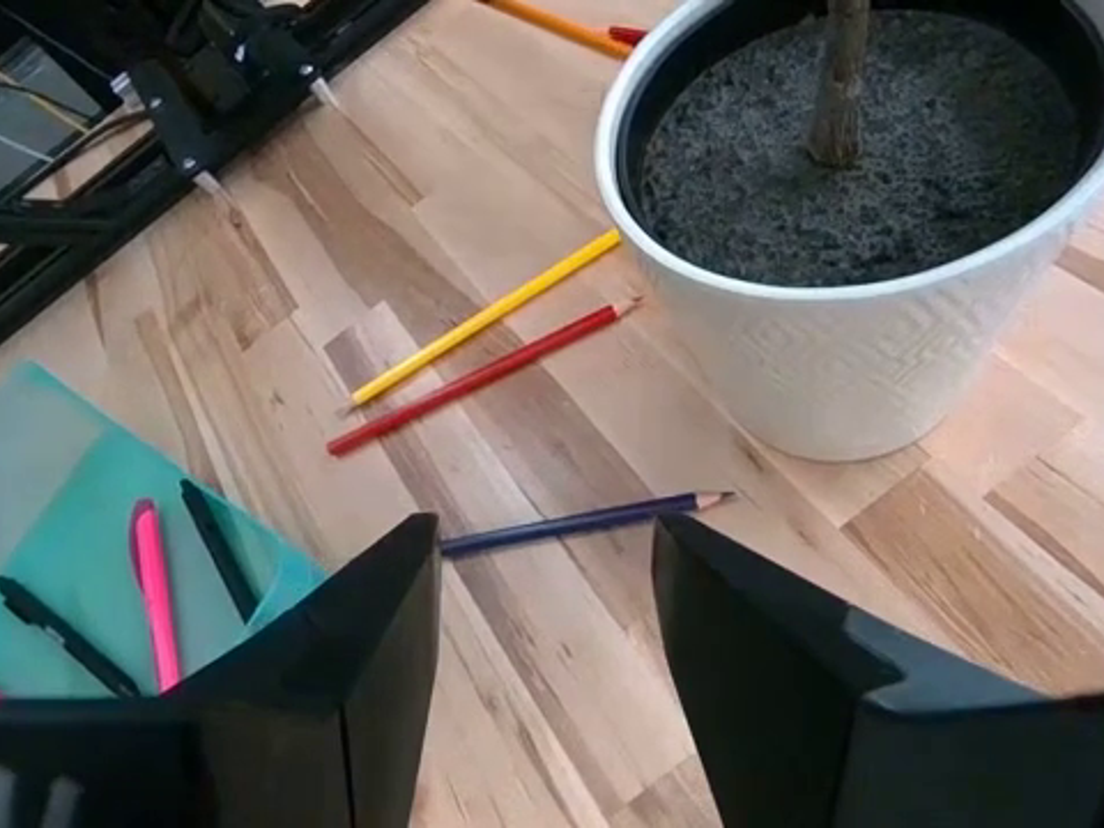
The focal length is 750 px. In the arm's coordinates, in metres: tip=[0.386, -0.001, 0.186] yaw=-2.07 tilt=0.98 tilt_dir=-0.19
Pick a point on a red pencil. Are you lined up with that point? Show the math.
Red pencil: pixel (612, 311)
Spot straight below the gripper: (741, 734)
Offset right in the picture ≈ -0.026 m
Offset up in the picture ≈ 0.191 m
Picture right, in the arm's axes = (cos(yaw), sin(yaw)) = (cos(-2.07), sin(-2.07)) = (-0.479, -0.878)
Picture up, in the arm's axes = (-sin(yaw), cos(yaw)) = (0.878, -0.479)
Move = offset right × picture right + offset up × picture up = -0.026 × (-0.479, -0.878) + 0.191 × (0.878, -0.479) = (0.180, -0.069) m
Target = tip + move = (0.386, -0.001) + (0.180, -0.069) = (0.566, -0.070) m
Length of the move = √(0.180² + (-0.069)²) = 0.193 m
Lined up (within 0.02 m)? 0.193 ≥ 0.02, so no
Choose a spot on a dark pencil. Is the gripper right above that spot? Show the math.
Dark pencil: pixel (546, 527)
Spot straight below the gripper: (741, 734)
Offset right in the picture ≈ -0.066 m
Offset up in the picture ≈ 0.087 m
Picture right, in the arm's axes = (cos(yaw), sin(yaw)) = (cos(-2.07), sin(-2.07)) = (-0.479, -0.878)
Picture up, in the arm's axes = (-sin(yaw), cos(yaw)) = (0.878, -0.479)
Move = offset right × picture right + offset up × picture up = -0.066 × (-0.479, -0.878) + 0.087 × (0.878, -0.479) = (0.108, 0.016) m
Target = tip + move = (0.386, -0.001) + (0.108, 0.016) = (0.494, 0.015) m
Length of the move = √(0.108² + 0.016²) = 0.109 m
Lined up (within 0.02 m)? 0.109 ≥ 0.02, so no
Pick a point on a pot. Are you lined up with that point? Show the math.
Pot: pixel (842, 366)
Spot straight below the gripper: (741, 734)
Offset right in the picture ≈ 0.054 m
Offset up in the picture ≈ 0.077 m
Picture right, in the arm's axes = (cos(yaw), sin(yaw)) = (cos(-2.07), sin(-2.07)) = (-0.479, -0.878)
Picture up, in the arm's axes = (-sin(yaw), cos(yaw)) = (0.878, -0.479)
Move = offset right × picture right + offset up × picture up = 0.054 × (-0.479, -0.878) + 0.077 × (0.878, -0.479) = (0.042, -0.084) m
Target = tip + move = (0.386, -0.001) + (0.042, -0.084) = (0.428, -0.085) m
Length of the move = √(0.042² + (-0.084)²) = 0.094 m
Lined up (within 0.02 m)? 0.094 ≥ 0.02, so no
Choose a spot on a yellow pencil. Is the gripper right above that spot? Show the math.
Yellow pencil: pixel (550, 274)
Spot straight below the gripper: (741, 734)
Offset right in the picture ≈ -0.055 m
Offset up in the picture ≈ 0.223 m
Picture right, in the arm's axes = (cos(yaw), sin(yaw)) = (cos(-2.07), sin(-2.07)) = (-0.479, -0.878)
Picture up, in the arm's axes = (-sin(yaw), cos(yaw)) = (0.878, -0.479)
Move = offset right × picture right + offset up × picture up = -0.055 × (-0.479, -0.878) + 0.223 × (0.878, -0.479) = (0.222, -0.059) m
Target = tip + move = (0.386, -0.001) + (0.222, -0.059) = (0.608, -0.060) m
Length of the move = √(0.222² + (-0.059)²) = 0.230 m
Lined up (within 0.02 m)? 0.230 ≥ 0.02, so no
